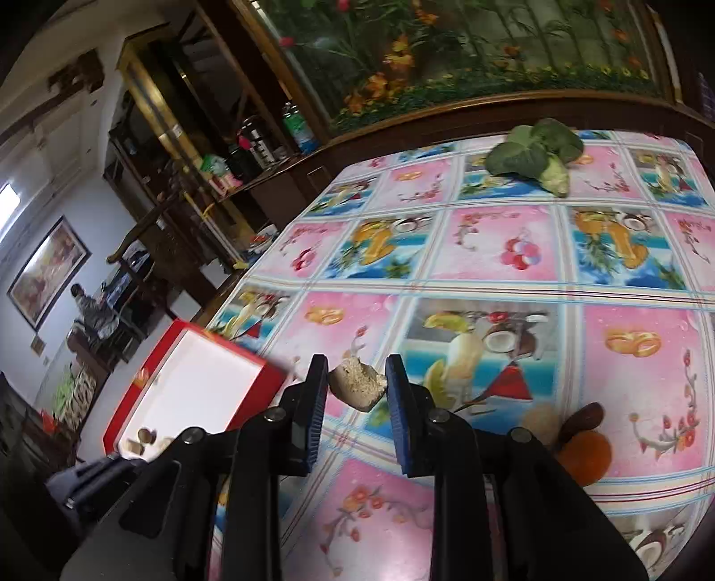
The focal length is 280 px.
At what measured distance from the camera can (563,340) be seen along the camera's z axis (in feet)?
0.499

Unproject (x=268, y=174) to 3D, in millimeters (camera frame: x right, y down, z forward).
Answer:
(-508, -715, 1470)

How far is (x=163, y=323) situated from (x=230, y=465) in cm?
373.4

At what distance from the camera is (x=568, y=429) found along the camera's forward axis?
113mm

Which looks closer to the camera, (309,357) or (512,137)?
(309,357)

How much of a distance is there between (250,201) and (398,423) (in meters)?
2.284

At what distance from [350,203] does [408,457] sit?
461 mm

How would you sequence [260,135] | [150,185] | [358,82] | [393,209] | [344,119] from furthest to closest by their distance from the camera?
[150,185]
[260,135]
[344,119]
[358,82]
[393,209]

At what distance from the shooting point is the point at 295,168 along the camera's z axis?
4.508 feet

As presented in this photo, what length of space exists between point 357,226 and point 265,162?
5.112 ft

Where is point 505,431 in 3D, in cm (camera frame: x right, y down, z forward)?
(9.3, 8.4, 13.6)

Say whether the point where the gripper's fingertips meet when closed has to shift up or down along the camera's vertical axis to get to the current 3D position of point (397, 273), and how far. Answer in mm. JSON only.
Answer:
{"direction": "up", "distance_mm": 59}

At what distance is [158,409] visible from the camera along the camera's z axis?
0.944ft

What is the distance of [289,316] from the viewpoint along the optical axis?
32.3 cm

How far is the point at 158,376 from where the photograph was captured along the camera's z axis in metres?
0.344

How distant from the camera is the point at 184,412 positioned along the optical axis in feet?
0.871

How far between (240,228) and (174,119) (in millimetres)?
1114

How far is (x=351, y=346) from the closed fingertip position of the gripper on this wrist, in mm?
118

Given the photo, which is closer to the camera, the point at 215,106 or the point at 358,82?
the point at 358,82

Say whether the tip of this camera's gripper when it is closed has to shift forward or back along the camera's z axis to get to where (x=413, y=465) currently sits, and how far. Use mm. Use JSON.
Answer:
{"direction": "back", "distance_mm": 65}

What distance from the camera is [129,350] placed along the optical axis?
2862mm

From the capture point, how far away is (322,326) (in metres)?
0.283

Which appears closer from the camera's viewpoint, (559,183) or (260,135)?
(559,183)

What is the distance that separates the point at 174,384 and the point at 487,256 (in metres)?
0.422

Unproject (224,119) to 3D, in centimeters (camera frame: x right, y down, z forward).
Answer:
(-107.2, -144.6, 173.8)

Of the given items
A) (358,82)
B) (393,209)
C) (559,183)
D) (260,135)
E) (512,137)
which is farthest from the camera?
(260,135)

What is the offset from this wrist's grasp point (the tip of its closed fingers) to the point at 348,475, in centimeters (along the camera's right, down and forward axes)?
(-0.5, 8.8, 3.1)
